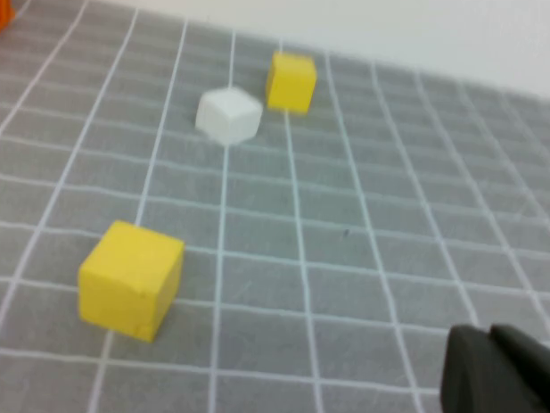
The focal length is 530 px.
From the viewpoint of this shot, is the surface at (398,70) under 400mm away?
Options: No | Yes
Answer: No
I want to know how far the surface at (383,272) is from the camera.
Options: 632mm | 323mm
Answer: 323mm
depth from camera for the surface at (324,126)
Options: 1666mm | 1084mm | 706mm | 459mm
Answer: 459mm
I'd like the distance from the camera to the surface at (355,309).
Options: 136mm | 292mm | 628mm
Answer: 292mm
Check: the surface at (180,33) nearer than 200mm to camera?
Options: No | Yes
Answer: No
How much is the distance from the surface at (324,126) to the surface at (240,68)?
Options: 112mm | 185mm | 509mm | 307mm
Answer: 112mm
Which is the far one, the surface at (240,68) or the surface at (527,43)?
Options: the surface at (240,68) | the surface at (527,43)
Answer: the surface at (527,43)
